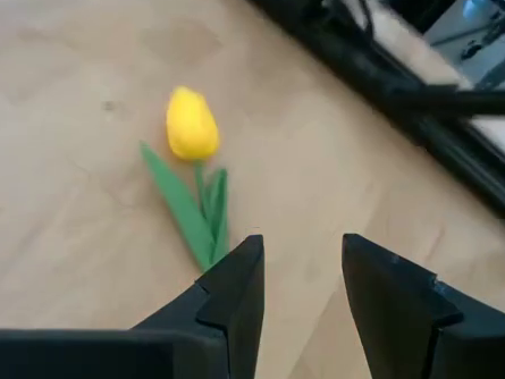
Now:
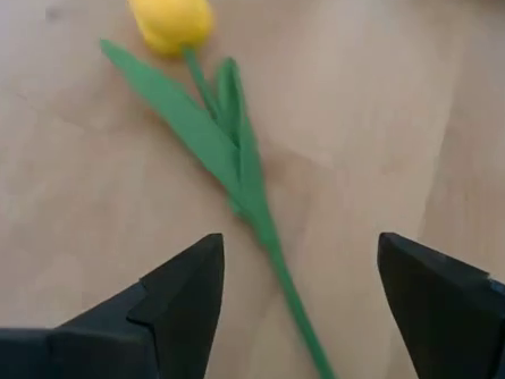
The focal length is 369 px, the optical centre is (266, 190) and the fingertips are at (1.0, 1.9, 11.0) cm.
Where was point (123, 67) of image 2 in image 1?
[150, 164]
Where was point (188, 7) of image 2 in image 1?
[206, 138]
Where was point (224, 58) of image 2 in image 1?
[220, 170]
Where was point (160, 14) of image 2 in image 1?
[187, 137]
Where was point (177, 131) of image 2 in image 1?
[179, 223]
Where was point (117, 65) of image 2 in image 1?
[147, 161]
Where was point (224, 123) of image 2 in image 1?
[210, 219]
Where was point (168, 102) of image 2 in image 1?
[176, 197]
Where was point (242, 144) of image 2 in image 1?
[218, 238]
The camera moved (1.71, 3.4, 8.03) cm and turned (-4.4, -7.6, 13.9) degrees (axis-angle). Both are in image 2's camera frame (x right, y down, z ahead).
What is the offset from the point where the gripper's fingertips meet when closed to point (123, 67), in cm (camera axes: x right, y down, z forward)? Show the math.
Same point in image 1: (150, 164)
Lens distortion: small
Corrected for the turn = (150, 164) rotated by (4.4, 7.6, -13.9) degrees = (195, 159)
Disparity in y = 159 - 67 = 92 px
Pixels from centre = 159 - 190 = -31 px
Depth = (focal length * move down - pixels from centre * move ahead) / disparity = (369 * 3.4 - (-31) * 8.03) / 92 = (1254.6 - (-248.93)) / 92 = 1503.53 / 92 = 16.3 cm
Right of the camera = (x - centre x) * depth / focal length = (123 - 266) * 16.3 / 369 = -6.3 cm
Down from the camera = (y - centre y) * depth / focal length = (67 - 190) * 16.3 / 369 = -5.4 cm
Offset = (right, down, depth) - fingertips = (-6.3, -5.4, 16.3) - (1.0, 1.9, 11.0) = (-7.3, -7.3, 5.3) cm
If I closed now, would that point be between the fingertips? no
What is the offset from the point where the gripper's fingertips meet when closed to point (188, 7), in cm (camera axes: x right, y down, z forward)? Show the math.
Same point in image 1: (206, 138)
Lens distortion: small
Corrected for the turn = (206, 138) rotated by (4.4, 7.6, -13.9) degrees = (241, 120)
Disparity in y = 120 - 7 = 113 px
Pixels from centre = 120 - 190 = -70 px
Depth = (focal length * move down - pixels from centre * move ahead) / disparity = (369 * 3.4 - (-70) * 8.03) / 113 = (1254.6 - (-562.1)) / 113 = 1816.7 / 113 = 16.1 cm
Right of the camera = (x - centre x) * depth / focal length = (188 - 266) * 16.1 / 369 = -3.4 cm
Down from the camera = (y - centre y) * depth / focal length = (7 - 190) * 16.1 / 369 = -8.0 cm
Offset = (right, down, depth) - fingertips = (-3.4, -8.0, 16.1) - (1.0, 1.9, 11.0) = (-4.4, -9.9, 5.1) cm
If I closed now, would that point be between the fingertips? no
